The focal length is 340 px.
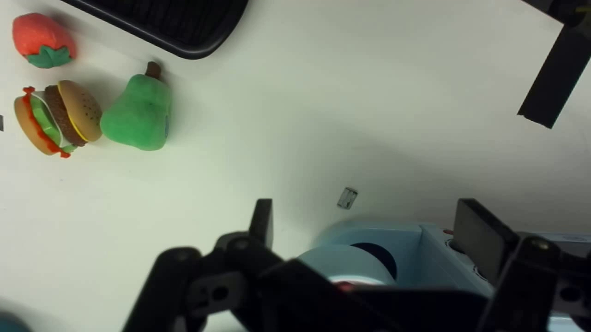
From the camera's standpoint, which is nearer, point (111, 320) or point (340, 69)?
point (340, 69)

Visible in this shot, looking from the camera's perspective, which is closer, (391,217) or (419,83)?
(419,83)

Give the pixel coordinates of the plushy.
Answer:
(343,286)

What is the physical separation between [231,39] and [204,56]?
4.0 cm

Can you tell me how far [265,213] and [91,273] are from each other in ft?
1.362

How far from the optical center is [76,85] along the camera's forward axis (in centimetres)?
35.2

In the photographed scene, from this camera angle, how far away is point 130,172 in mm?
413

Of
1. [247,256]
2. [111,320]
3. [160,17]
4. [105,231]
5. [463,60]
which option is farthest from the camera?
[111,320]

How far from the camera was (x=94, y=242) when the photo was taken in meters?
0.434

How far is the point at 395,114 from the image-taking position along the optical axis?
41.1 cm

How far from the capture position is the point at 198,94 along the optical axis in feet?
1.293

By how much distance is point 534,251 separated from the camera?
4.30 inches

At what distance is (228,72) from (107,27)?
13.8 centimetres

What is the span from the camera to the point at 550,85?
41.1 centimetres

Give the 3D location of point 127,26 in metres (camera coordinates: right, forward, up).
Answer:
(-0.176, 0.352, 0.146)

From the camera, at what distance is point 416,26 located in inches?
15.26

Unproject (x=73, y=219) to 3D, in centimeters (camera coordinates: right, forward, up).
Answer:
(-28.0, 42.5, -6.6)

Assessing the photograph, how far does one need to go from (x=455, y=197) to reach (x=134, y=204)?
0.411 m
